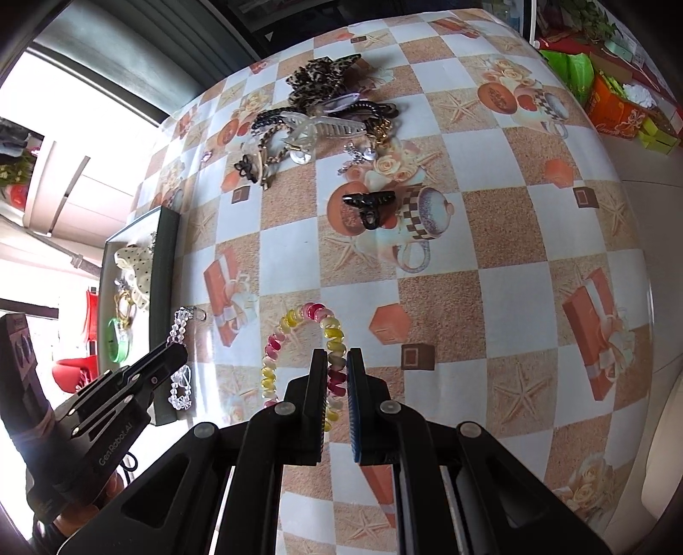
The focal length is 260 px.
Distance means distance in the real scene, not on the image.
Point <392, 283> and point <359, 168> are 11 cm apart.
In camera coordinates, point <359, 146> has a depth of 23 cm.
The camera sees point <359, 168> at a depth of 23 cm.
